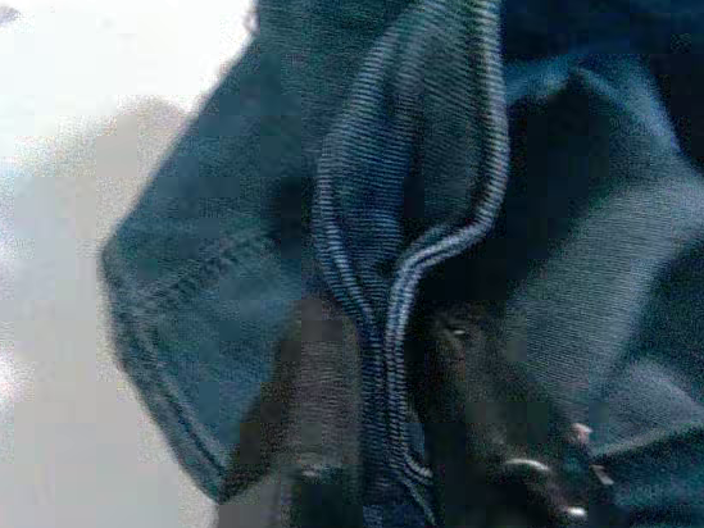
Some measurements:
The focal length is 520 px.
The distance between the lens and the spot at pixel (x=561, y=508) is 2.2 inches.
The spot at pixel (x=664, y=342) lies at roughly 3.6 inches from the camera.
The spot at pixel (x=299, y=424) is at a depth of 2.4 inches.
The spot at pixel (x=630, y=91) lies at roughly 4.0 inches from the camera.
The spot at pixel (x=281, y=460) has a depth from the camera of 2.2 inches.
